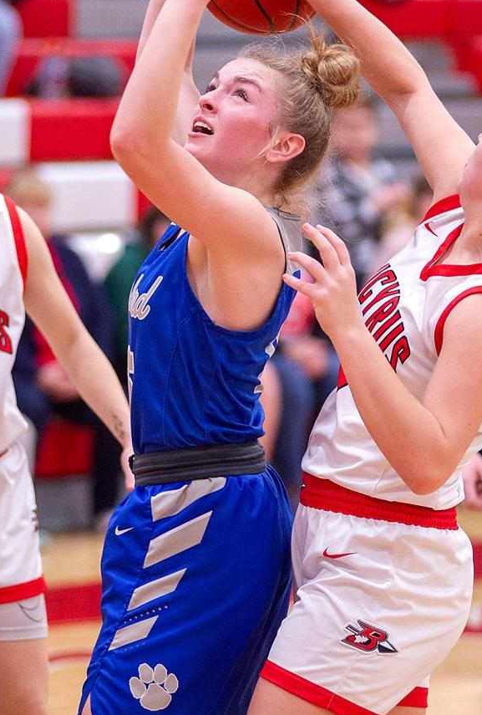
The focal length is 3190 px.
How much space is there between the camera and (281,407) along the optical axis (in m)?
13.8

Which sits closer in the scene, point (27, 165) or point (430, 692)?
point (430, 692)

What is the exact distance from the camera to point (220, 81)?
18.2 feet

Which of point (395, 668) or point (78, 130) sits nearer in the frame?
point (395, 668)

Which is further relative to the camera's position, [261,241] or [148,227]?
[148,227]

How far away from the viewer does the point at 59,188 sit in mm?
14925

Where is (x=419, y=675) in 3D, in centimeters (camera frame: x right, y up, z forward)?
(30, -52, 527)

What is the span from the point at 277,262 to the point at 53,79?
11.1 metres

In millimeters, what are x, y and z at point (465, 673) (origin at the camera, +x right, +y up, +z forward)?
(758, -1065, 10769)

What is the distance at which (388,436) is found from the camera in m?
4.89

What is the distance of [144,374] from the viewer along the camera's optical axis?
5375 mm

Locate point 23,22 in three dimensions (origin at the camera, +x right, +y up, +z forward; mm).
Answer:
(-1221, 1883, 17892)

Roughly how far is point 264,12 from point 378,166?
10521 mm

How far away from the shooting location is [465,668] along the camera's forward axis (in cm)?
1088

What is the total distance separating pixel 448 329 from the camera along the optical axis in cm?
508

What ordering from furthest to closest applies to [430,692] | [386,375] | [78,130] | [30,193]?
1. [78,130]
2. [30,193]
3. [430,692]
4. [386,375]

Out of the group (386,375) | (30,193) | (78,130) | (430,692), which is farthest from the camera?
(78,130)

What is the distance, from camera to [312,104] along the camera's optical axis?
559 cm

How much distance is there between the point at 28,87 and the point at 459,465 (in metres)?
11.5

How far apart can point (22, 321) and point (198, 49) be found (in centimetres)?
1193

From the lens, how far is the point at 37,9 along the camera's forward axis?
17.9 m

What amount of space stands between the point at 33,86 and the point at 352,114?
2218mm

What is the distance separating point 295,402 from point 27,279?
697 centimetres
